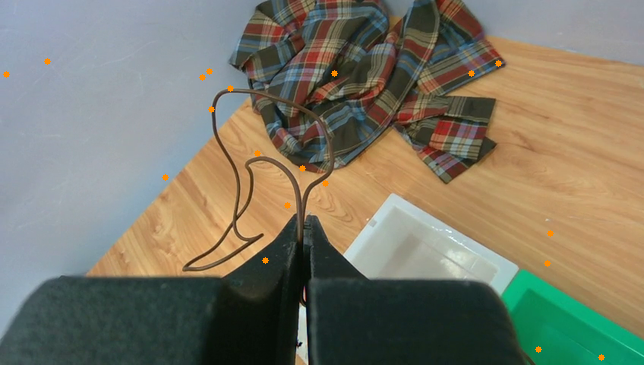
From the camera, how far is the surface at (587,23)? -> 14 inches from the camera.
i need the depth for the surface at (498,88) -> Close to 16 inches.
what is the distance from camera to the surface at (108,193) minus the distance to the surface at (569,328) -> My estimate is 14 inches.
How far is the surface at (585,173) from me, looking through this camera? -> It's roughly 13 inches from the lens.
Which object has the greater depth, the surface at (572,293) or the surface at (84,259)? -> Farther: the surface at (84,259)
